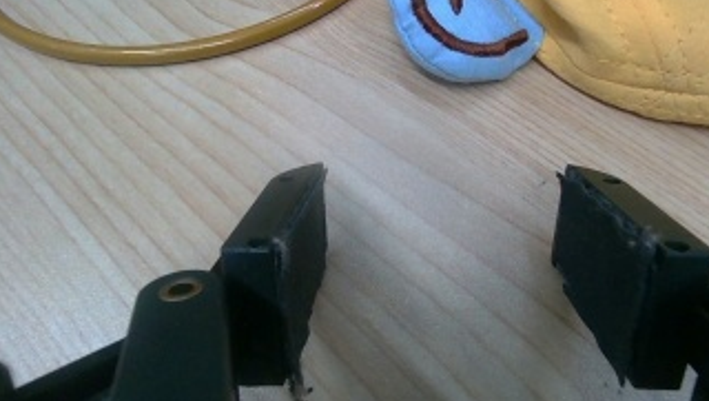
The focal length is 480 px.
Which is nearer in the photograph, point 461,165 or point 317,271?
point 317,271

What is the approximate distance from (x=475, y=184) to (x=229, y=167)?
62mm

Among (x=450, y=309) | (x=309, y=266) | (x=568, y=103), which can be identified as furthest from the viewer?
(x=568, y=103)

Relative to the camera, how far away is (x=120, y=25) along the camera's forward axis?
15.3cm

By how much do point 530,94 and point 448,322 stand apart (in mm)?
69

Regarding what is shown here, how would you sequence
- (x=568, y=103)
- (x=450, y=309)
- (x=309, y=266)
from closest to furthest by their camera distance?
(x=309, y=266), (x=450, y=309), (x=568, y=103)

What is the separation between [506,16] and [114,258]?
0.380 feet

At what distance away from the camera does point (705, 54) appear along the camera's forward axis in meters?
0.11

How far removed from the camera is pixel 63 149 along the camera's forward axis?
0.13m

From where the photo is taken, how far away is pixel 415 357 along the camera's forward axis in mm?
100

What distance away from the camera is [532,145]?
0.403ft

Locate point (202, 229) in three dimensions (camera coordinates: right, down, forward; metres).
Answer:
(-0.036, 0.007, 0.117)

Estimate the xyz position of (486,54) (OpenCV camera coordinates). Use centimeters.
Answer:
(3.5, -3.9, 12.3)

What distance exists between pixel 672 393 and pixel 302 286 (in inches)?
3.09

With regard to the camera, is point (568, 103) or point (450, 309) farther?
point (568, 103)

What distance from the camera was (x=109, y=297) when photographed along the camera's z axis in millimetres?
111

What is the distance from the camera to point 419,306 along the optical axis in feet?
0.34

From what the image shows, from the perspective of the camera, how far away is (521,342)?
100mm

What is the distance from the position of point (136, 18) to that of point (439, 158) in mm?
106

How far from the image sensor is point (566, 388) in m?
0.10

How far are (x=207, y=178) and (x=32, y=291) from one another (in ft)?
0.15

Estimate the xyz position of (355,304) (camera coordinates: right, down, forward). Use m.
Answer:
(0.000, 0.023, 0.107)

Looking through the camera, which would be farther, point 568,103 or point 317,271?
point 568,103
